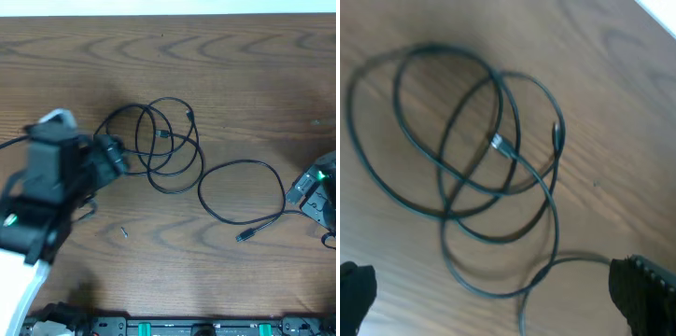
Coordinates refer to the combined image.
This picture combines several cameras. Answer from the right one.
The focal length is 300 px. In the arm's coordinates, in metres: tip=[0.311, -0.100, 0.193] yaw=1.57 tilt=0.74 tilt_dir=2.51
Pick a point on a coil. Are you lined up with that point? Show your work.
Coil: at (443, 143)
Where the gripper would land if lowered straight down: (382, 227)
Gap right in the picture ≈ 0.054 m
Gap up in the picture ≈ 0.083 m
Picture right, in the arm's axes = (cos(yaw), sin(yaw)) = (cos(1.57), sin(1.57)) = (0.001, 1.000)
Picture up, in the arm's axes = (-sin(yaw), cos(yaw)) = (-1.000, 0.001)
Move = gap right × picture right + gap up × picture up = 0.054 × (0.001, 1.000) + 0.083 × (-1.000, 0.001) = (-0.083, 0.054) m
Target = tip + move = (0.311, -0.100) + (-0.083, 0.054) = (0.228, -0.046) m
Distance to move = √((-0.083)² + 0.054²) = 0.099 m
Lined up (within 0.02 m)? 0.099 ≥ 0.02, so no
